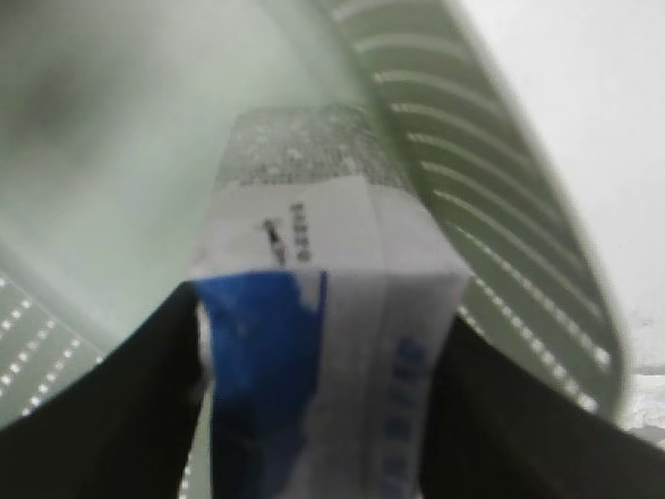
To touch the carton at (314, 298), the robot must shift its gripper 2 millimetres to the right, 26 millimetres up and 29 millimetres back.
